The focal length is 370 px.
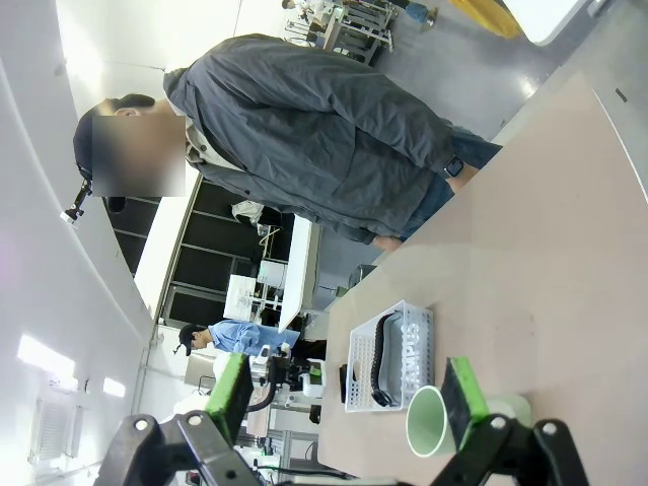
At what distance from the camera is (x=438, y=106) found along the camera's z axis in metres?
2.56

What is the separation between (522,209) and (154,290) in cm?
582.4

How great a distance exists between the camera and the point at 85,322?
2951 mm

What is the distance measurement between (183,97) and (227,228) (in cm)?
555.6

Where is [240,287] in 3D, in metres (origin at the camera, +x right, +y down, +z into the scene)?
(-1.228, 0.657, 5.309)

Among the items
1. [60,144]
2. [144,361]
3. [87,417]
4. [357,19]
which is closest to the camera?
[60,144]

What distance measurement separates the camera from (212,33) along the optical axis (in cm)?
383.1

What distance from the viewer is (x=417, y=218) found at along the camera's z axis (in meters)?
0.91

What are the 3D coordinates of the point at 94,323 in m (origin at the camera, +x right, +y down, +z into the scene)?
(-2.357, 0.813, 3.208)

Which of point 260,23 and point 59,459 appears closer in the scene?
point 59,459

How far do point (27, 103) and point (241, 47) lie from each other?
5.645 feet

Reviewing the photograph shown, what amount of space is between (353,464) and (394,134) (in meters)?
0.83

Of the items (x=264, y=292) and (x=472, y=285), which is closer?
(x=472, y=285)

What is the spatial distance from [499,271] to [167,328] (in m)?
5.77

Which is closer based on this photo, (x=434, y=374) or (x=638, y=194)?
(x=638, y=194)

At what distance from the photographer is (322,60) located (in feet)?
2.20

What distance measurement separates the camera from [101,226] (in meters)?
3.10

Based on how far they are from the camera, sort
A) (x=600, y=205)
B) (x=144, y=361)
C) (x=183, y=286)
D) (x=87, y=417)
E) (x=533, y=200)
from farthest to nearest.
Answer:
1. (x=183, y=286)
2. (x=144, y=361)
3. (x=87, y=417)
4. (x=533, y=200)
5. (x=600, y=205)

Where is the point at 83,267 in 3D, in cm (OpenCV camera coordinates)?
(-215.6, 20.9, 280.6)

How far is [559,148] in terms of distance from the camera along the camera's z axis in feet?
1.51

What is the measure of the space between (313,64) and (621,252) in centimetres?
61.3

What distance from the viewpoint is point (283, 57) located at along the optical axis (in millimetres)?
667

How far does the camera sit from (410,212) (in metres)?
0.89
